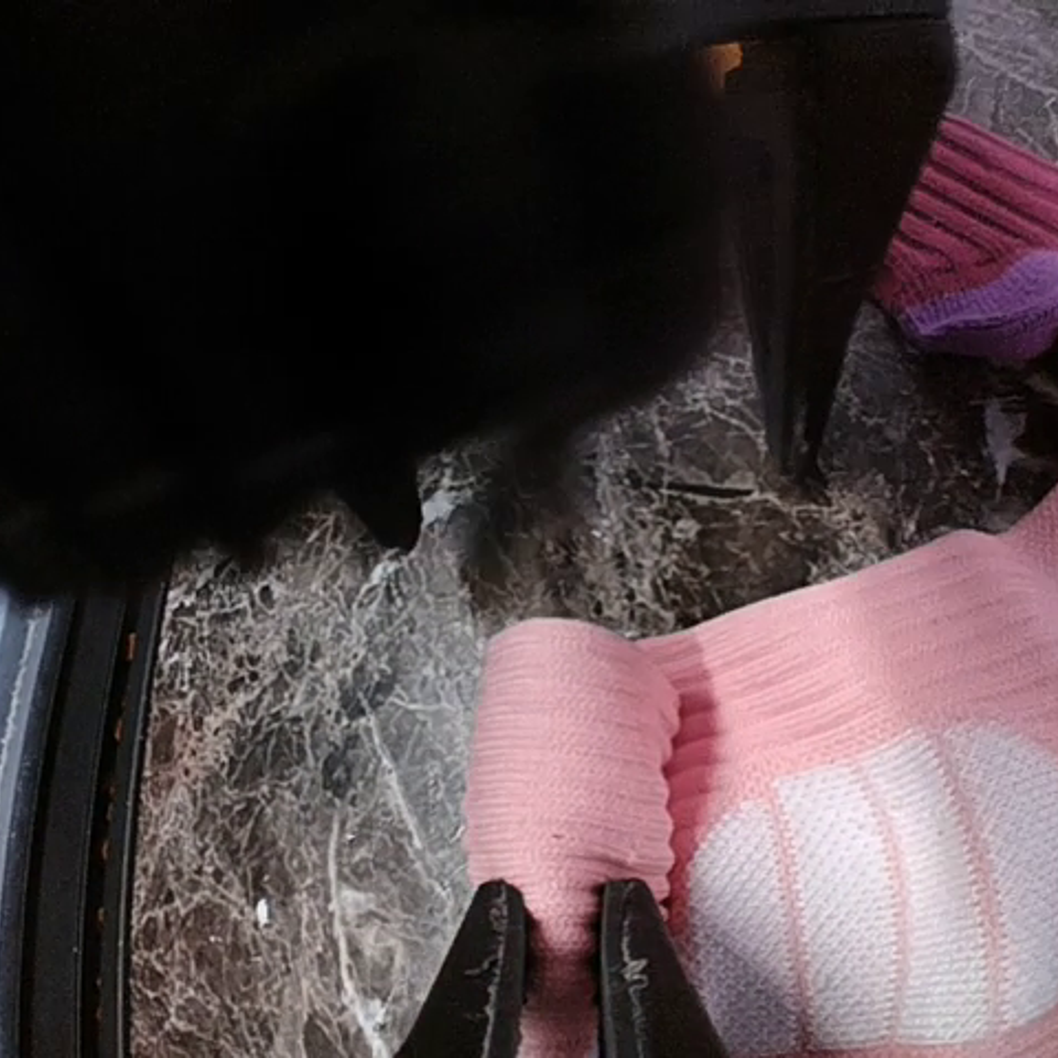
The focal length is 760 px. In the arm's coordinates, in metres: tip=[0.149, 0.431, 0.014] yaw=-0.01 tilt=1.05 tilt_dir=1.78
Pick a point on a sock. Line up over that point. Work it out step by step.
Sock: pixel (944, 803)
Where the gripper would land: (566, 913)
Gap right in the image ≈ 0.052 m
Gap up in the image ≈ 0.010 m
Image right, in the arm's axes = (cos(yaw), sin(yaw)) = (cos(-0.01), sin(-0.01)) = (1.000, -0.010)
Image up, in the arm's axes = (-sin(yaw), cos(yaw)) = (0.010, 1.000)
Move = gap right × image right + gap up × image up = 0.052 × (1.000, -0.010) + 0.010 × (0.010, 1.000) = (0.052, 0.009) m
Target = tip + move = (0.149, 0.431) + (0.052, 0.009) = (0.201, 0.440) m
Length of the move = √(0.052² + 0.009²) = 0.053 m
Lined up before moving (within 0.02 m)? 0.053 ≥ 0.02, so no
